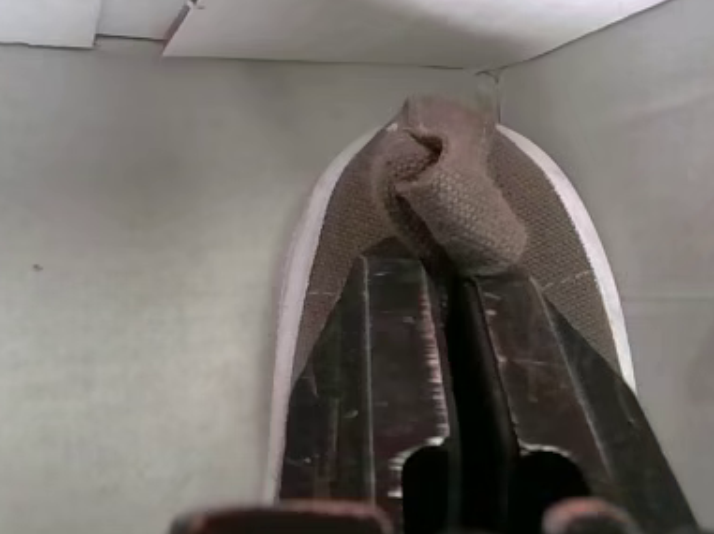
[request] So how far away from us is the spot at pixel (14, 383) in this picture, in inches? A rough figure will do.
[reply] 6 in.
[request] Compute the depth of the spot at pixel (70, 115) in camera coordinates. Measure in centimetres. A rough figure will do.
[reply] The camera is 15 cm from the spot at pixel (70, 115).
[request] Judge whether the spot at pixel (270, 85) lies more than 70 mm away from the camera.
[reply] Yes.
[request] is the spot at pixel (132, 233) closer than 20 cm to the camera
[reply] Yes.
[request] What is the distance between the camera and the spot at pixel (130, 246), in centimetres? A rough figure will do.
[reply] It's about 15 cm away.
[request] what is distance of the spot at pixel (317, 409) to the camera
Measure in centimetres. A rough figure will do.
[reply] Maybe 7 cm.
